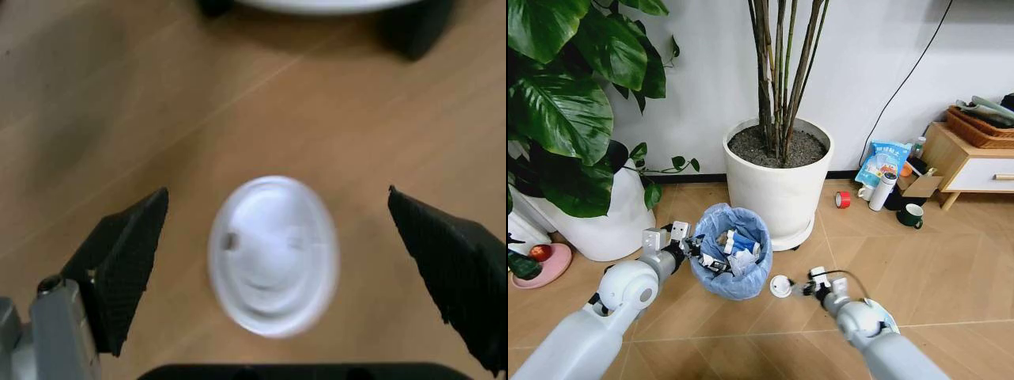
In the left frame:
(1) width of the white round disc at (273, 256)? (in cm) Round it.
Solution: 10 cm
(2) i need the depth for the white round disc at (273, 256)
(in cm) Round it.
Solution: 20 cm
